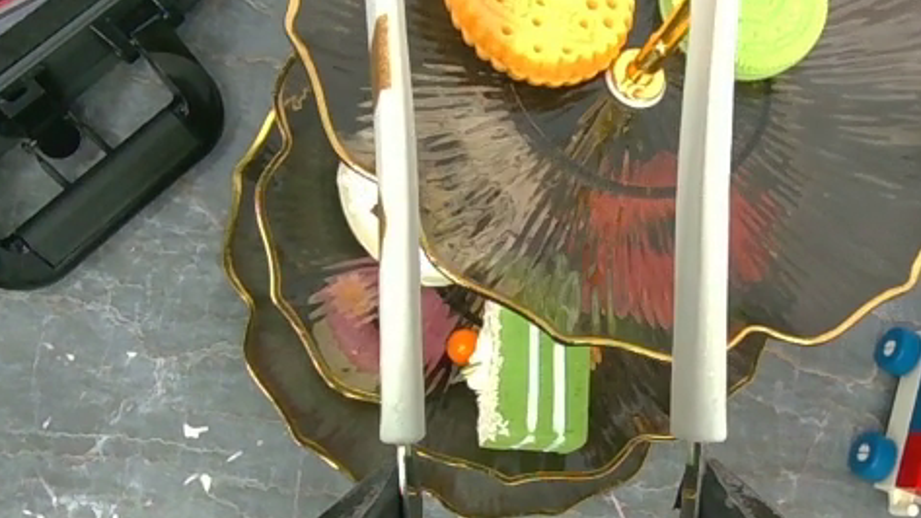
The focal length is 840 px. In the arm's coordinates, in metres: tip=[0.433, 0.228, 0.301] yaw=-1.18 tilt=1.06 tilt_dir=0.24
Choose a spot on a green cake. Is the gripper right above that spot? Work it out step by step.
Green cake: at (522, 372)
Where the gripper would land: (411, 495)
Gap right in the picture ≈ 0.023 m
Gap up in the picture ≈ 0.041 m
Picture right, in the arm's axes = (cos(yaw), sin(yaw)) = (cos(-1.18), sin(-1.18)) = (0.381, -0.925)
Picture up, in the arm's axes = (-sin(yaw), cos(yaw)) = (0.925, 0.381)
Move = gap right × picture right + gap up × picture up = 0.023 × (0.381, -0.925) + 0.041 × (0.925, 0.381) = (0.047, -0.006) m
Target = tip + move = (0.433, 0.228) + (0.047, -0.006) = (0.480, 0.222) m
Distance to move = √(0.047² + (-0.006)²) = 0.047 m
Lined up (within 0.02 m)? 0.047 ≥ 0.02, so no
